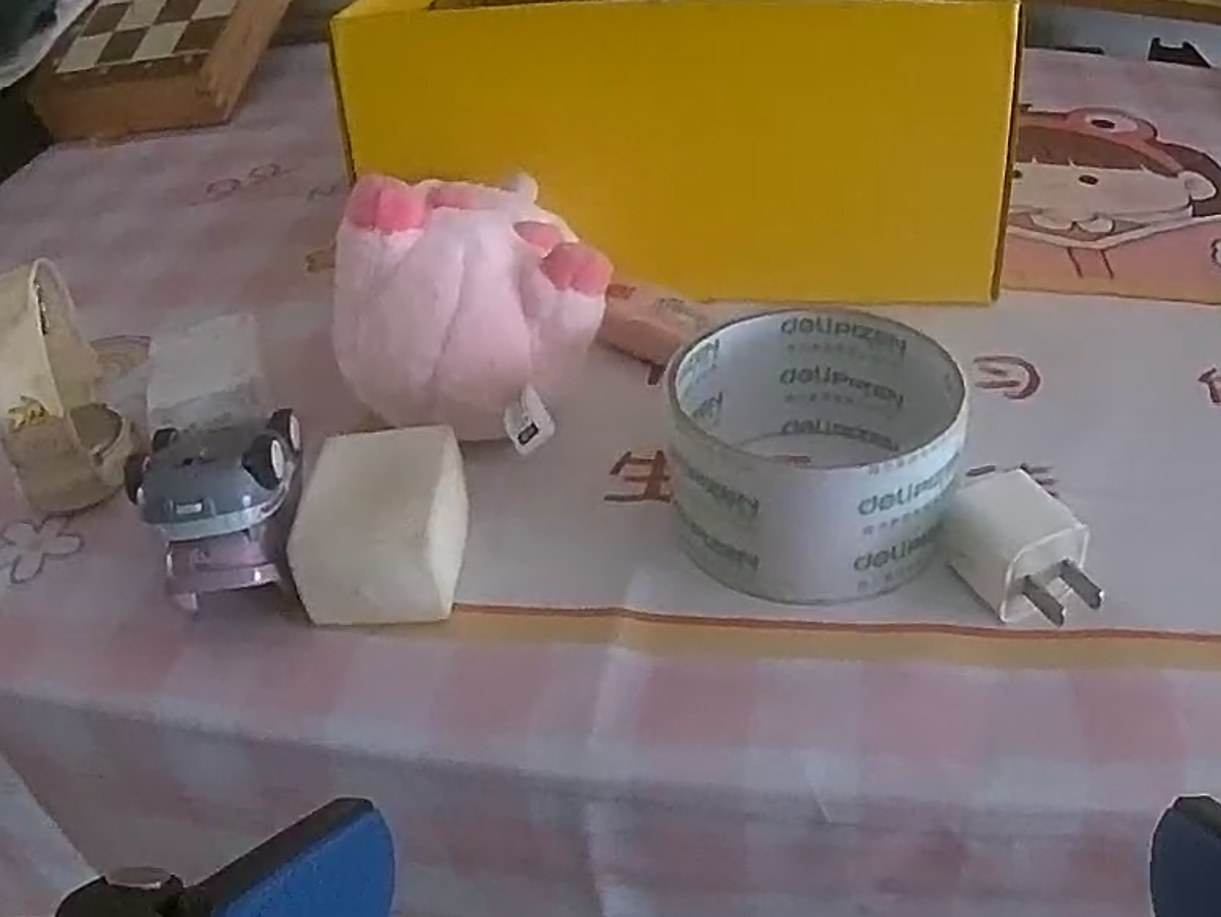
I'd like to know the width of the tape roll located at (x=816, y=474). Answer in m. About 0.076 m.
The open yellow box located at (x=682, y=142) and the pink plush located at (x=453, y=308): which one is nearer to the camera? The pink plush.
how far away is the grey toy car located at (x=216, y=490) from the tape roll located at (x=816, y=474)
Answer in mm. About 152 mm.
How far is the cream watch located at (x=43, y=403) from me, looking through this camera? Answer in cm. About 30.6 cm.
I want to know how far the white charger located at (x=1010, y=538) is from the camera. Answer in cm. About 29.6 cm.
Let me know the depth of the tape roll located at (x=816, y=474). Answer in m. About 0.285 m.
